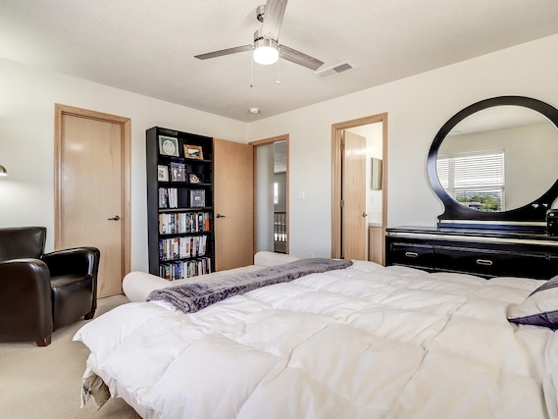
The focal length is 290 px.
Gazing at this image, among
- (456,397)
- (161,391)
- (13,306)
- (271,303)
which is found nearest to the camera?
(456,397)

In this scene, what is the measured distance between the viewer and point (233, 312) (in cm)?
125

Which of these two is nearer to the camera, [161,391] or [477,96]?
[161,391]

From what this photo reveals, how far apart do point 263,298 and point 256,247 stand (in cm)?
354

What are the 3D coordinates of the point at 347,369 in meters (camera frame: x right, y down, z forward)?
(0.18, 0.42, 0.77)

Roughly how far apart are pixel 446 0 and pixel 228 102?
275 centimetres

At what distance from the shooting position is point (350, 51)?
106 inches

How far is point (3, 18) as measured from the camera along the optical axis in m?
2.24

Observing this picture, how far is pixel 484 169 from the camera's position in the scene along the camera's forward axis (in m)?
2.82

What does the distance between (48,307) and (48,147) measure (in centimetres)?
178

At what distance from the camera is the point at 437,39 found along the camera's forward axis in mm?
2491

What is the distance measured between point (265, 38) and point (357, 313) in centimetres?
177

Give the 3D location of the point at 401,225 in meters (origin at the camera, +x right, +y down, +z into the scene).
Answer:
(1.38, 0.18, 3.29)

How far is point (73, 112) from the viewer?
3278 mm

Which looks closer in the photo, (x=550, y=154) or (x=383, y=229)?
(x=550, y=154)

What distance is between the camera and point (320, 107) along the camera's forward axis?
4070 millimetres

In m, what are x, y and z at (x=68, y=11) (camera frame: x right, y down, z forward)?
(-1.52, -1.43, 2.15)

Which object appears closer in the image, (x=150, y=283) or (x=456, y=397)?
(x=456, y=397)

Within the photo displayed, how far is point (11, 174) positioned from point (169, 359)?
124 inches

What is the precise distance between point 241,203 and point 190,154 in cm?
110

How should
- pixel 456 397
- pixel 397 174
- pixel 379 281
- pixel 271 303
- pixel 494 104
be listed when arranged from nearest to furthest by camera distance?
pixel 456 397, pixel 271 303, pixel 379 281, pixel 494 104, pixel 397 174

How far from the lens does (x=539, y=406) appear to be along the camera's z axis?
59 cm

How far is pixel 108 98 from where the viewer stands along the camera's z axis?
3.51 metres
